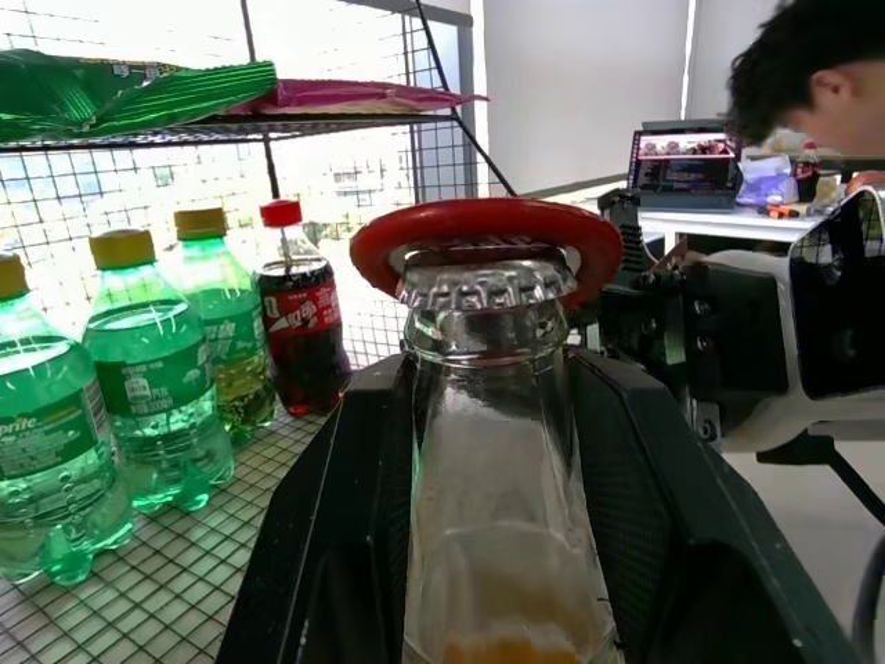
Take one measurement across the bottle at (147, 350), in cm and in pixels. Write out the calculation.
True size ≈ 16.7 cm
Edge pixels: (111, 232), (197, 508)
Size in the image = √((197 − 111)² + (508 − 232)²) = 289 px
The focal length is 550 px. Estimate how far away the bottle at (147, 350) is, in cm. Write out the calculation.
Distance = focal length × true size / size in the image = 550 × 16.7 / 289 = 31.8 cm
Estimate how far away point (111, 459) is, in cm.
28.5
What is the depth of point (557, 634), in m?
0.088
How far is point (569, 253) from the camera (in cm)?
8.8
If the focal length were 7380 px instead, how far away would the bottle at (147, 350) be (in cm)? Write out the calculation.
Distance = focal length × true size / size in the image = 7380 × 16.7 / 289 = 426.5 cm
